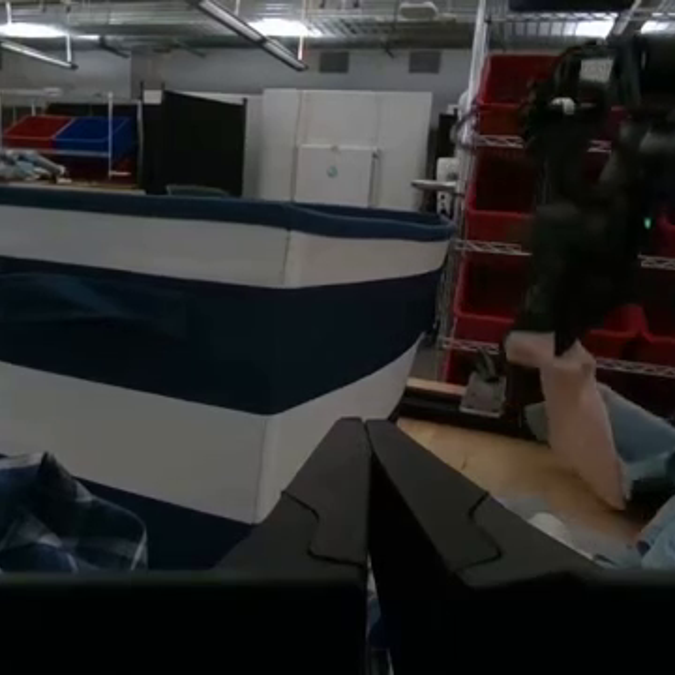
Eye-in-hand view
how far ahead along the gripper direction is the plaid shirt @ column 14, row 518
6.3 cm
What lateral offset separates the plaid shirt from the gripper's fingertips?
left by 10.5 cm
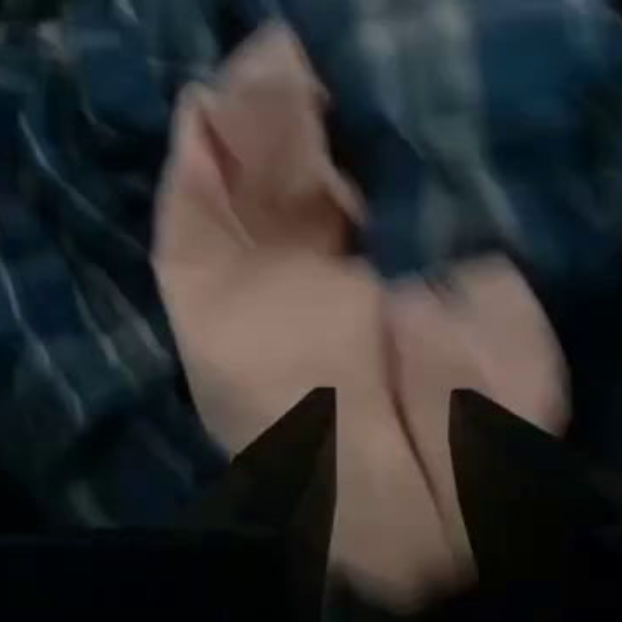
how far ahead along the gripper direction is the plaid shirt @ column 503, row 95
5.1 cm
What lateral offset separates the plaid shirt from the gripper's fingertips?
right by 2.9 cm
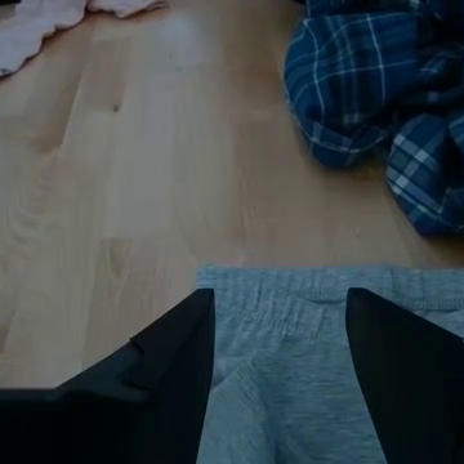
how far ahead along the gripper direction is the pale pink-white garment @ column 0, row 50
33.2 cm
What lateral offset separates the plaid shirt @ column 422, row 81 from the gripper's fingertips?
right by 9.0 cm
